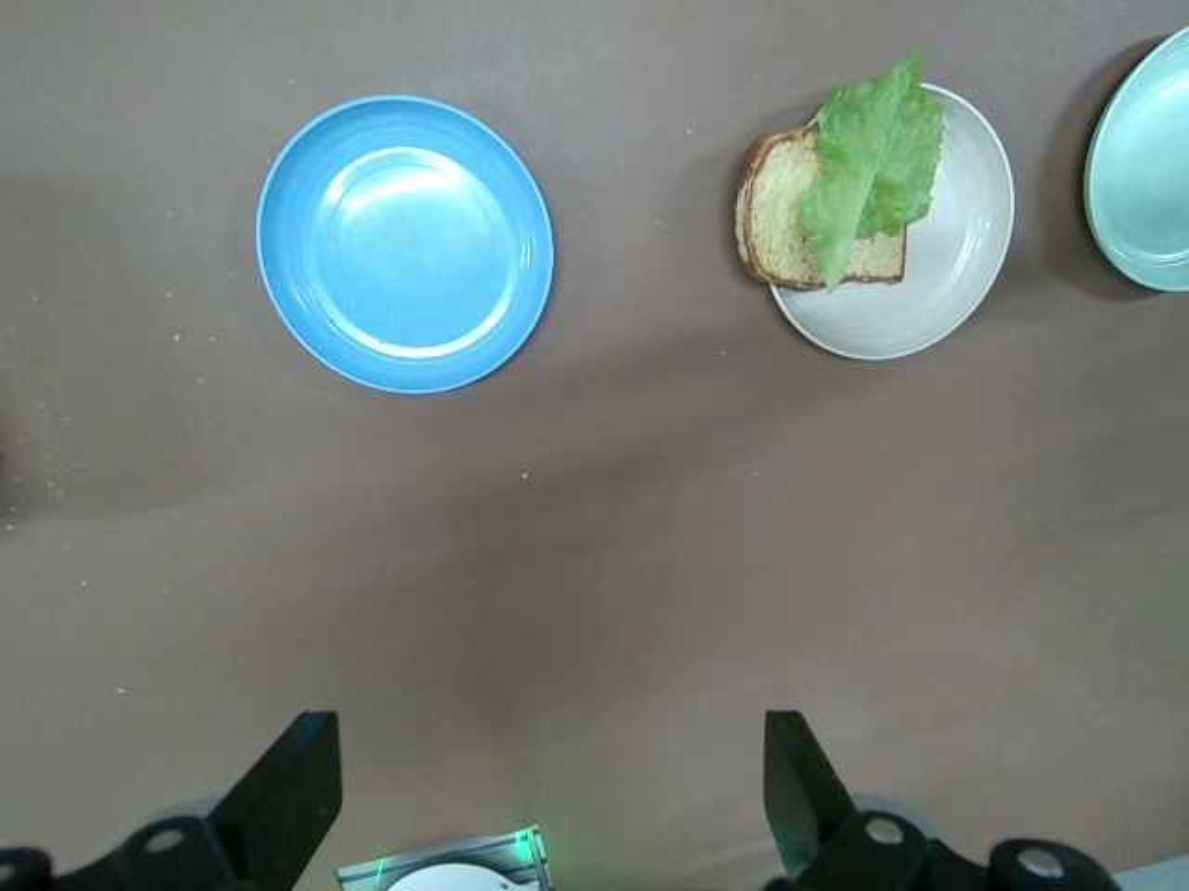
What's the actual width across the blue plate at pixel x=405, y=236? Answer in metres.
Looks like 0.199 metres.
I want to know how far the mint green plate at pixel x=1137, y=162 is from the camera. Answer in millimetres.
Somewhere near 557 millimetres.
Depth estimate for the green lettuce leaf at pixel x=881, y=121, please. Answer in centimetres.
About 47.7 centimetres from the camera.
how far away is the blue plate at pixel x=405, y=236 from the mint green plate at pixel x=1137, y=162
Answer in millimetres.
roughly 563 millimetres
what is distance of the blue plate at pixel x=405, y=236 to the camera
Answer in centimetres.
50.6 centimetres or so.
